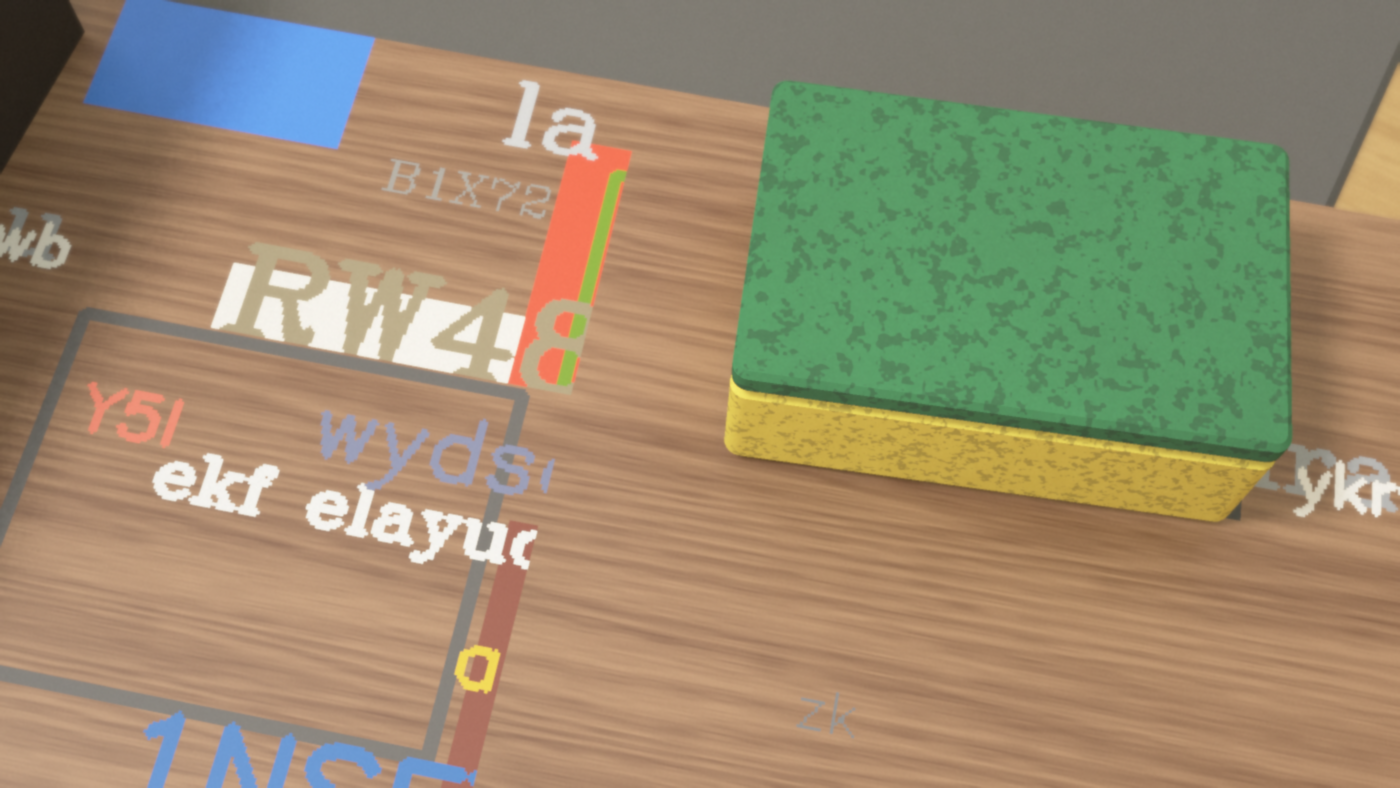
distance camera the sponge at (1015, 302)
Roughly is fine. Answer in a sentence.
The distance from the camera to the sponge at (1015, 302) is 10 in.
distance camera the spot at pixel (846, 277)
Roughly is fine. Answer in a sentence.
The distance from the camera to the spot at pixel (846, 277) is 10 in.
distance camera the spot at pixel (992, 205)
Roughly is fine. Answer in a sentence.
The distance from the camera to the spot at pixel (992, 205) is 10 in.
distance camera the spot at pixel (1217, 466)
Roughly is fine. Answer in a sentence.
The distance from the camera to the spot at pixel (1217, 466) is 10 in.
